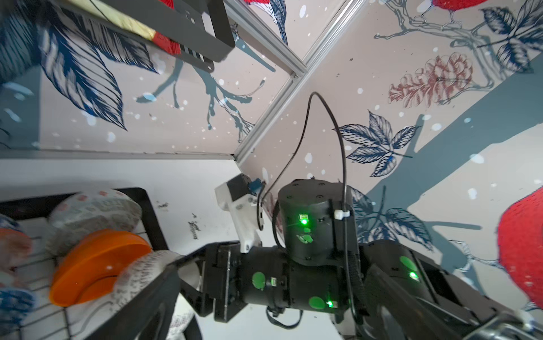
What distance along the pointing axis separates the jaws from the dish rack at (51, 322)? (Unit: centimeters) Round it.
8
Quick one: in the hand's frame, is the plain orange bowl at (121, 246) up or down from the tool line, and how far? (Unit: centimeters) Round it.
12 down
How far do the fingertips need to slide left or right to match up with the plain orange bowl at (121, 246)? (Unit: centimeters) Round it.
20 to the left
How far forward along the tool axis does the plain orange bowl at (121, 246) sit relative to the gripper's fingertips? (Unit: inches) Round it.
5
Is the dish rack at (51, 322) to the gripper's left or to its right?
left
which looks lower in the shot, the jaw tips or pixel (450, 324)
pixel (450, 324)
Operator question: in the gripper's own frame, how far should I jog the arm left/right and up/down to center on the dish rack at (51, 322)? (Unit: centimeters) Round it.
29 to the left / 20 down
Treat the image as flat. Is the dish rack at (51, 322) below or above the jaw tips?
below
